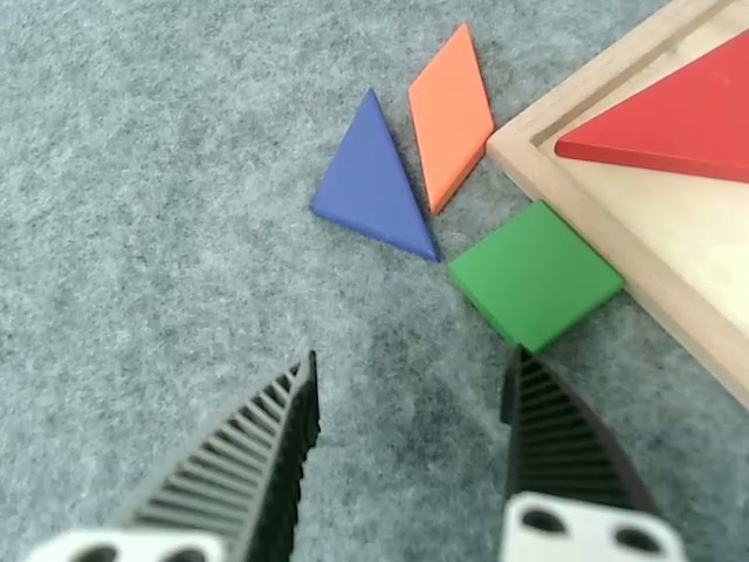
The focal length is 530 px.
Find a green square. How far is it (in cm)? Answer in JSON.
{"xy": [534, 278], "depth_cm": 15.3}
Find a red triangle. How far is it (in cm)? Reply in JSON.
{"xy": [685, 125], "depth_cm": 15.9}
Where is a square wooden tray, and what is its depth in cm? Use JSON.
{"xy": [672, 231], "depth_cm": 15.6}
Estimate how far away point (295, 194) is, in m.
0.19
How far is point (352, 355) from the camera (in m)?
0.17
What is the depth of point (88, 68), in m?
0.23
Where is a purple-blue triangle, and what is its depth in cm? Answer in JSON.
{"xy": [365, 193], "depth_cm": 17.3}
